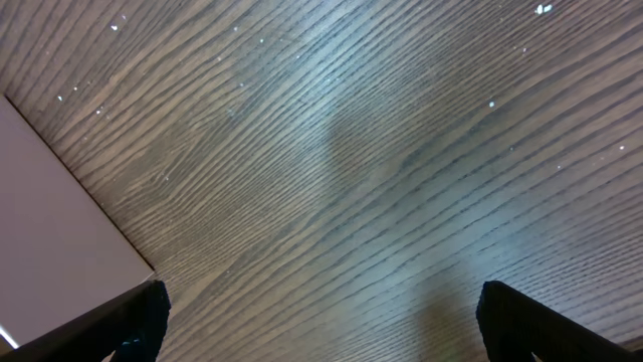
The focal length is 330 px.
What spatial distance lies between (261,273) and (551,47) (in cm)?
24.5

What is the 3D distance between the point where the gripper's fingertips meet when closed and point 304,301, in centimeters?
18.1

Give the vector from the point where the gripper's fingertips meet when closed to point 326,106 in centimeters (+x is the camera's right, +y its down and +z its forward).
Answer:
(0.5, -8.3, 11.9)

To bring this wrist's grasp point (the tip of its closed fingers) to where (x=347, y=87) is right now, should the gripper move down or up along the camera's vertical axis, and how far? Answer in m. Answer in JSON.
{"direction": "up", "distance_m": 0.093}

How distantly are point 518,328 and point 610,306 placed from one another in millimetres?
214

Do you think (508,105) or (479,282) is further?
(479,282)

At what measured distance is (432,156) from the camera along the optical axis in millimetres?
211

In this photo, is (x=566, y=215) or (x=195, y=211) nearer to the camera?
(x=566, y=215)

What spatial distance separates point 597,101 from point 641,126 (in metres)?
0.028

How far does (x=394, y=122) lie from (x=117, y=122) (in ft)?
0.675

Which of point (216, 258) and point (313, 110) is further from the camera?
point (216, 258)

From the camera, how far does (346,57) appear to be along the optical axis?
202mm

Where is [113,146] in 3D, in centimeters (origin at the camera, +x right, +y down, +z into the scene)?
(-16.1, -2.6, 25.4)

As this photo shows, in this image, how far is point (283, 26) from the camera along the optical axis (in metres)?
0.204

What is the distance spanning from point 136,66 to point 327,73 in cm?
13.8

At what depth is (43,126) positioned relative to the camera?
260 millimetres

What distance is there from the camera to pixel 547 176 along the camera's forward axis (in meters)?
0.201

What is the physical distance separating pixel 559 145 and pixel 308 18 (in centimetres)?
17.0

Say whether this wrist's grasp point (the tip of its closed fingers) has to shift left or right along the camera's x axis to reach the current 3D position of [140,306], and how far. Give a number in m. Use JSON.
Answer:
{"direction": "left", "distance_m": 0.045}

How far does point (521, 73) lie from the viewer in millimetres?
187

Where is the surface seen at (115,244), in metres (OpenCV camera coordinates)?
(-0.168, 0.054, 0.267)

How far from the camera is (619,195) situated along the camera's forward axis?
0.197 meters

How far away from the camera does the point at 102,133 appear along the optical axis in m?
0.252

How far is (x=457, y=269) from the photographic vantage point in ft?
0.758

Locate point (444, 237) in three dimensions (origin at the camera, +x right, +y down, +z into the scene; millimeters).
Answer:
(87, 40, 225)
